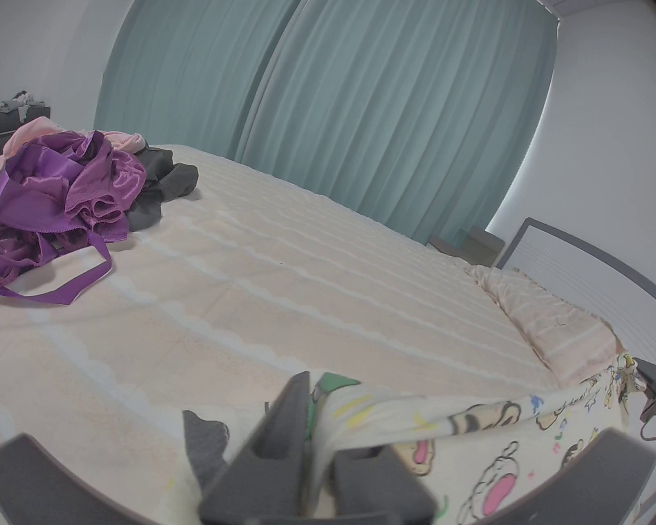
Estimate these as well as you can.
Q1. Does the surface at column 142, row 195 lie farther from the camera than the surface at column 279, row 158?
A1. no

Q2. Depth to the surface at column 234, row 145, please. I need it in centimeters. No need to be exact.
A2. 114 centimeters

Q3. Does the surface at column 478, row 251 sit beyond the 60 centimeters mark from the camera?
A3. yes

